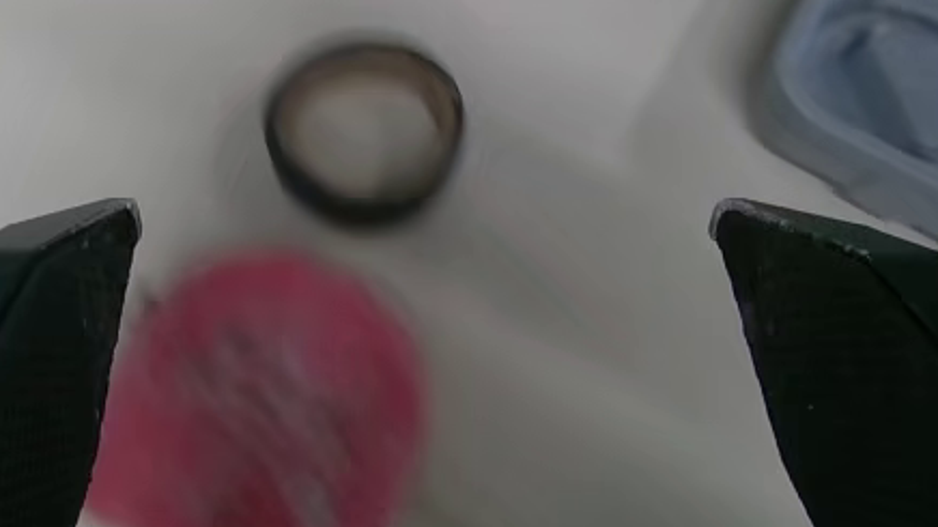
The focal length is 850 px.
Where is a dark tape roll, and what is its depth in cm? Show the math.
Location: (347, 65)
Edge pixels: (265, 134), (463, 134)
Span in the image = 463 - 265 = 198 px
True span: about 4.2 cm
Depth = focal length * true span / span in the image = 850 * 4.2 / 198 = 18.0 cm
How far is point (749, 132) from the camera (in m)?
0.18
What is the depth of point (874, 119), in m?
0.17
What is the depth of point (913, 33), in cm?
18.2
